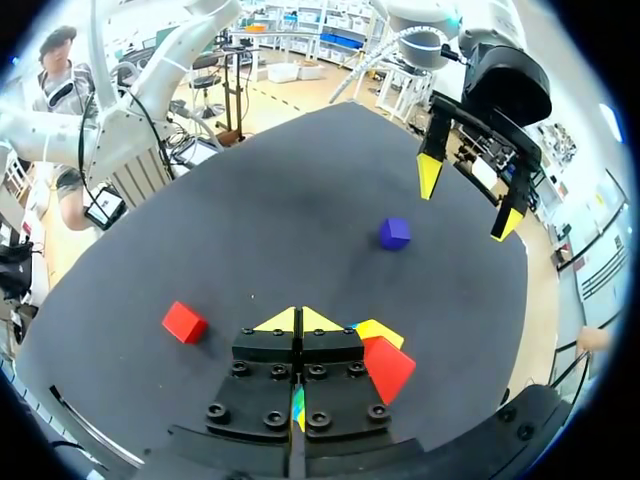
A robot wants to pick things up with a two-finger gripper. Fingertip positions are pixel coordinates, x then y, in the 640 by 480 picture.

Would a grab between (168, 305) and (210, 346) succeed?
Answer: Yes

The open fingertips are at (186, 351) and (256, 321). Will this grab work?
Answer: No

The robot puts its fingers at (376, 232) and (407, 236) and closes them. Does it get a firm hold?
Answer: Yes

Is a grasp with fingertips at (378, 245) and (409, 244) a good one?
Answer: Yes

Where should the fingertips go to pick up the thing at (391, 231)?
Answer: [[382, 216], [391, 255]]

